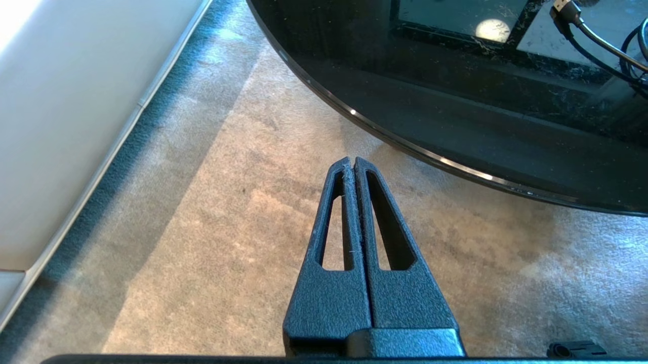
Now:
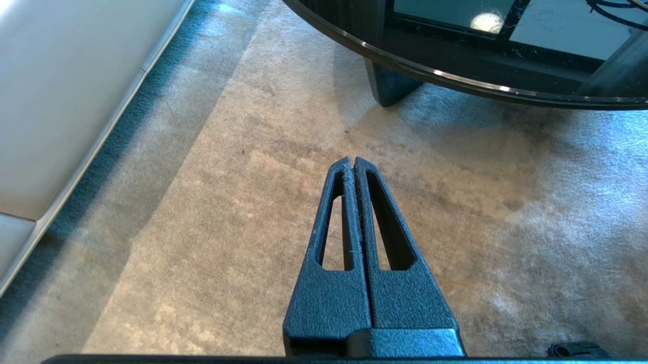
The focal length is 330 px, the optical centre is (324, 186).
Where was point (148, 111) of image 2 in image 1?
[145, 143]
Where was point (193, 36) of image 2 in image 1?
[192, 63]
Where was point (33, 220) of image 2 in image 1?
[23, 271]
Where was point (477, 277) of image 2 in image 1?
[490, 335]
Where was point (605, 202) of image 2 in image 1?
[627, 256]
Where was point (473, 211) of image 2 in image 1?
[485, 261]
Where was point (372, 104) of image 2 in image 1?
[379, 142]
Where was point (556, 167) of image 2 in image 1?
[574, 215]
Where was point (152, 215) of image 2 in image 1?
[149, 257]
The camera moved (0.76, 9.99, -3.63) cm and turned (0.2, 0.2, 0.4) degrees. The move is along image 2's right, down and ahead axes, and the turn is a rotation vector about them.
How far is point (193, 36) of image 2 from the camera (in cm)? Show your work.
In image 1: (192, 63)
Lens distortion: small
Corrected for the turn = (192, 63) rotated by (-0.2, -0.2, -0.4) degrees = (190, 65)
Disparity in y = 65 - 36 = 29 px
Pixels from centre = 65 - 186 = -121 px
Depth = (focal length · move down - pixels from centre · move ahead) / disparity = (330 · 9.99 - (-121) · (-3.63)) / 29 = (3296.7 - 439.23) / 29 = 2857.47 / 29 = 98.5 cm
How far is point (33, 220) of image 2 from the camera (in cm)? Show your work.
In image 1: (23, 271)
Lens distortion: small
Corrected for the turn = (23, 271) rotated by (-0.2, -0.2, -0.4) degrees = (21, 275)
Disparity in y = 275 - 220 = 55 px
Pixels from centre = 275 - 186 = 89 px
Depth = (focal length · move down - pixels from centre · move ahead) / disparity = (330 · 9.99 - 89 · (-3.63)) / 55 = (3296.7 - (-323.07)) / 55 = 3619.77 / 55 = 65.8 cm
